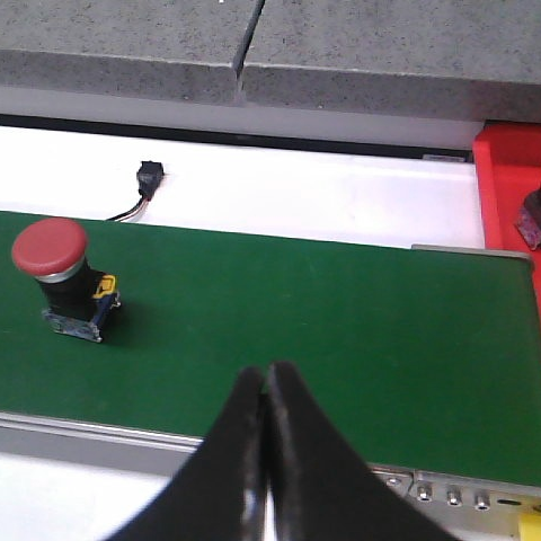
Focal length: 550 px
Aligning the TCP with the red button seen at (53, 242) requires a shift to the left.
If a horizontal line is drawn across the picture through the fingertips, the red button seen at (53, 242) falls above it.
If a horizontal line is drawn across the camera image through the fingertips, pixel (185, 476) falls below it.
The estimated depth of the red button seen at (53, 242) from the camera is 29.2cm.
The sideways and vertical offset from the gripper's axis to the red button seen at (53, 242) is 11.3cm left and 2.4cm down.
